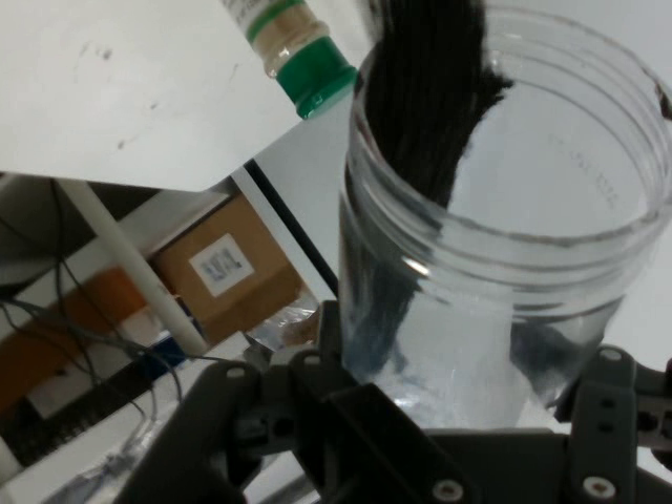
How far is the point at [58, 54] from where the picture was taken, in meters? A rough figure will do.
0.32 m.
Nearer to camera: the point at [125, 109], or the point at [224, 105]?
The point at [125, 109].
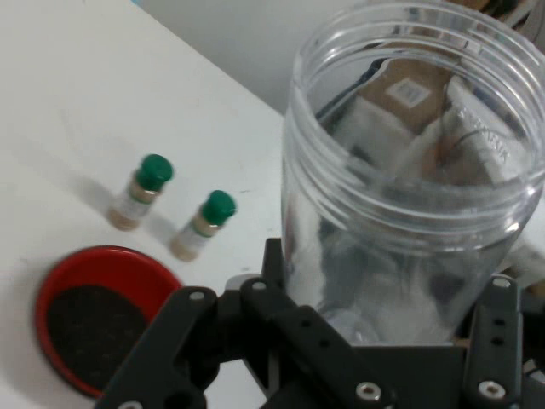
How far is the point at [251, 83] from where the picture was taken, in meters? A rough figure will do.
1.24 m.
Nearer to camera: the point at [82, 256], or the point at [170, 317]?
The point at [170, 317].
